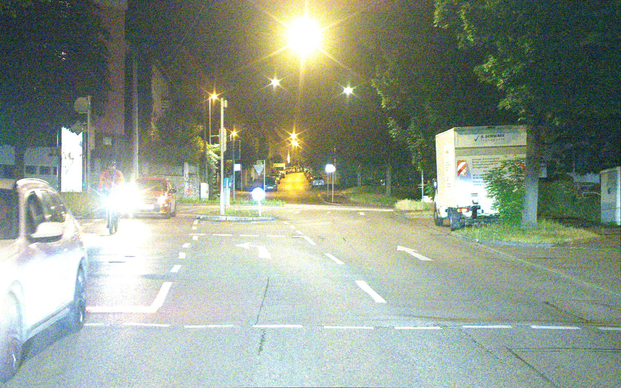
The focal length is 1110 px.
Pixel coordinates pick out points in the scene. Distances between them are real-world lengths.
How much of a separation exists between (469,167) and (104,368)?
23.5 m

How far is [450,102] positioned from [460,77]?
1.11 metres

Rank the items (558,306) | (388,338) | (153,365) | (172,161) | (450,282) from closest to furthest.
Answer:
(153,365) < (388,338) < (558,306) < (450,282) < (172,161)

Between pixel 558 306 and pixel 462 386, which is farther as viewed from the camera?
pixel 558 306

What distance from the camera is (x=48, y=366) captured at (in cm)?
900

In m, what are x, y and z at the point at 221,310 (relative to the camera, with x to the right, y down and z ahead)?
(-1.02, 1.41, 12.99)

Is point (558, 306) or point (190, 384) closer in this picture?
point (190, 384)

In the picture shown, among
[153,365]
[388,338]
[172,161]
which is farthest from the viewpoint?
[172,161]

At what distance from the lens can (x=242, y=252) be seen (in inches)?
895

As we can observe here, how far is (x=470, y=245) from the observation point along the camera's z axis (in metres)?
26.8

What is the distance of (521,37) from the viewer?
27086 millimetres

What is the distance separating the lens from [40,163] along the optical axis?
63.0 meters

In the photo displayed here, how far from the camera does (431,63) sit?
42.3 meters

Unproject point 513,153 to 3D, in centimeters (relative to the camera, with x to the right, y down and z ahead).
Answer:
(582, -105, 3150)

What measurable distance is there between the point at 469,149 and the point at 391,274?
46.4 ft

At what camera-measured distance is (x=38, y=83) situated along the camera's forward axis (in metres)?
48.0

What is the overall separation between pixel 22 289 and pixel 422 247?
60.0 ft

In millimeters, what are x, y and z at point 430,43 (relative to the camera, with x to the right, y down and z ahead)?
(4714, -5674, 43030)

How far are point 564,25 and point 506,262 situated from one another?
30.0 feet

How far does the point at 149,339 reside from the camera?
10.5m

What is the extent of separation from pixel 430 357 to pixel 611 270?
10007 millimetres

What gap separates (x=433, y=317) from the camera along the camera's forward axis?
41.2ft

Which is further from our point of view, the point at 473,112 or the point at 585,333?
the point at 473,112
